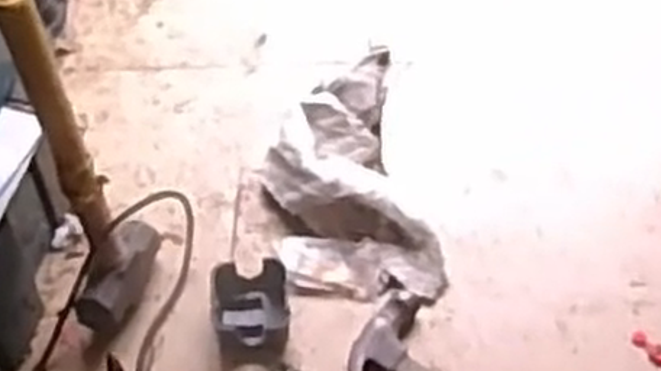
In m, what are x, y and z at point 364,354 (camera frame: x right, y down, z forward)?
(0.032, 0.158, 1.014)

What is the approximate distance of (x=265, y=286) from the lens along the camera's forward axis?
103.9 centimetres

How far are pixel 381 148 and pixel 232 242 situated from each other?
19.5 centimetres

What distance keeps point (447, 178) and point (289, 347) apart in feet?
0.85

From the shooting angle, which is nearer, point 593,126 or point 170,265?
point 170,265

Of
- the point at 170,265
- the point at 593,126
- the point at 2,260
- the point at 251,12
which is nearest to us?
the point at 2,260

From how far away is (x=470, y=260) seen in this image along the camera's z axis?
1.10 metres

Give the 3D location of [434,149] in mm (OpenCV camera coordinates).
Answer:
(111, -38, 1174)

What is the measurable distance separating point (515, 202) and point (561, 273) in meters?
0.09

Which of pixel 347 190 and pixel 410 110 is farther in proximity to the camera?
pixel 410 110

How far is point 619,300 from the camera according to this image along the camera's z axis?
1.07 meters

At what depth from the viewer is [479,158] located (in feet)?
3.83

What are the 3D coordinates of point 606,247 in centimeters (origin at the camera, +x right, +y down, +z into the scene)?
(27.9, 6.2, 110.7)

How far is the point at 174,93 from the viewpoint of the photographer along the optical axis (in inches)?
48.25

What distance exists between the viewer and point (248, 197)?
1.16m

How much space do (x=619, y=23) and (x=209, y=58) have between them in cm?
48.8

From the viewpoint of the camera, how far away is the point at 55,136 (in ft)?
3.05

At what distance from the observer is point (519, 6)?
1.33 m

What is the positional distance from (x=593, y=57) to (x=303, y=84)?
1.110ft

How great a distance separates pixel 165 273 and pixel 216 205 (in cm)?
11.3

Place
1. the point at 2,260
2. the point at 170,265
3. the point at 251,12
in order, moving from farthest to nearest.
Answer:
1. the point at 251,12
2. the point at 170,265
3. the point at 2,260

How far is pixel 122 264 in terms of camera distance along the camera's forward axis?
3.349ft

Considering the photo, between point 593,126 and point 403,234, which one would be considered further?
point 593,126
